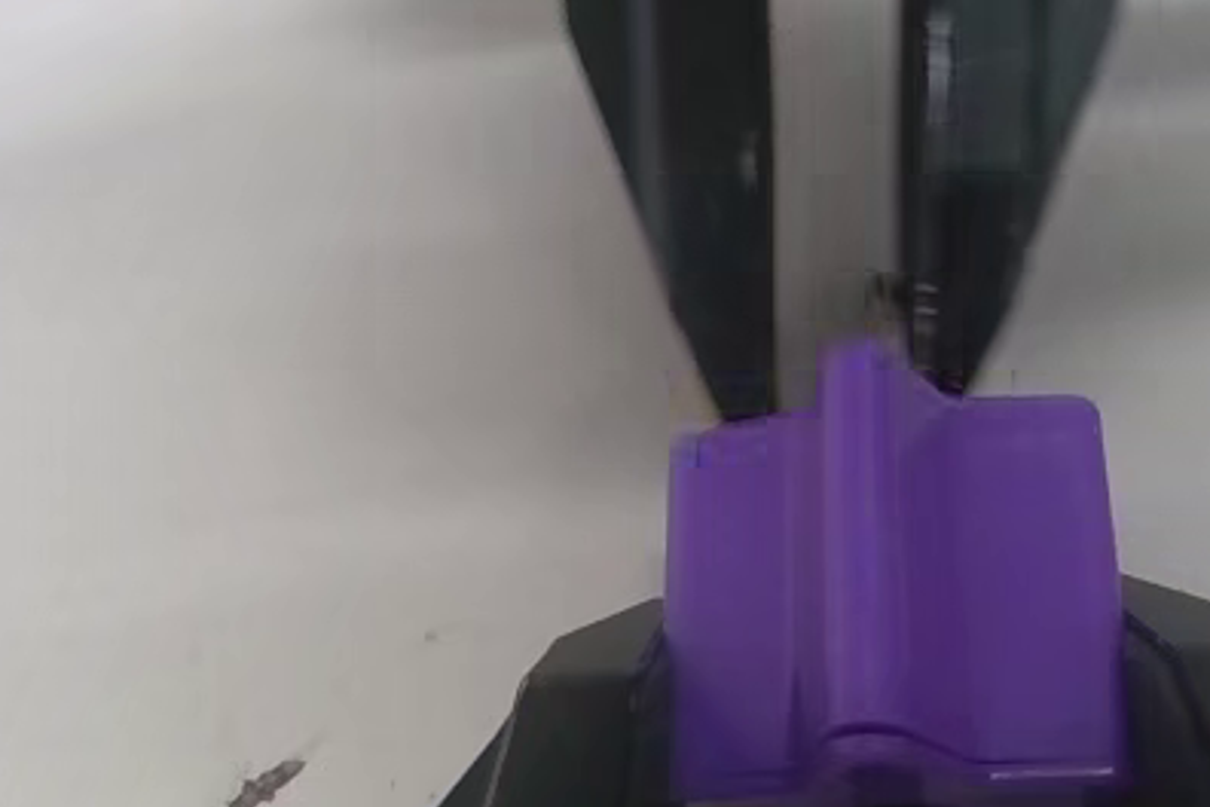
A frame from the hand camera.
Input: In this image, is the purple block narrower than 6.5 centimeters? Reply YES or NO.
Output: YES
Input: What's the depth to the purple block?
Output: 7.7 centimeters
